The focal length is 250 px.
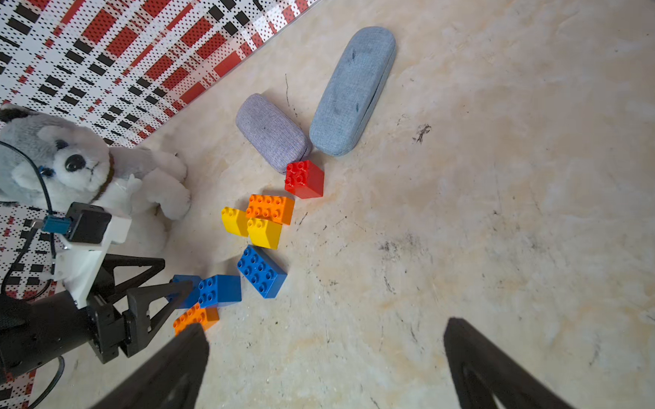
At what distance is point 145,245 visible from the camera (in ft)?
1.384

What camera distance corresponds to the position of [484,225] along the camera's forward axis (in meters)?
0.229

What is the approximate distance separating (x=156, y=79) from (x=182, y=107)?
3.05 inches

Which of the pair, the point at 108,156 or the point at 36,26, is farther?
the point at 36,26

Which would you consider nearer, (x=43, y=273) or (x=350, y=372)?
(x=350, y=372)

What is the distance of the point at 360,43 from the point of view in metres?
0.312

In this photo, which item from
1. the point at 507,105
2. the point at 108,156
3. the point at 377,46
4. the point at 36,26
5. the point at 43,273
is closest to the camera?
the point at 507,105

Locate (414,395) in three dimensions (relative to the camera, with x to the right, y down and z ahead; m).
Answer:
(0.075, 0.154, 0.220)

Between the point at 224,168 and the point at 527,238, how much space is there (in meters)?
0.417

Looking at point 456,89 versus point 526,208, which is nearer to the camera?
point 526,208

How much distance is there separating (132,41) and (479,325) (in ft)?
2.147

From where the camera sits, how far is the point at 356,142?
314mm

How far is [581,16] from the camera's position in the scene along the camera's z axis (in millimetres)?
238

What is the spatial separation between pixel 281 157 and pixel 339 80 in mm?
115

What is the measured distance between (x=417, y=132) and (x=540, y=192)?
123mm

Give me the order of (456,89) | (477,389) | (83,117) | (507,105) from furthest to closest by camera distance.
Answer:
(83,117) > (456,89) > (507,105) > (477,389)

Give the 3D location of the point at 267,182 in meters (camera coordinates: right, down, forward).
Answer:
(-0.090, -0.031, 0.371)

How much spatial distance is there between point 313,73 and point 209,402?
1.473 ft

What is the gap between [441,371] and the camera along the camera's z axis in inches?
8.50

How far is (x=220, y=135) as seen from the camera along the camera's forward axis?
0.463 metres

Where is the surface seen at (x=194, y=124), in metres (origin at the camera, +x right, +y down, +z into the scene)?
(-0.279, -0.156, 0.512)

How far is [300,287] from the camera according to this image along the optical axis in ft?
0.979

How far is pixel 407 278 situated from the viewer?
9.72 inches
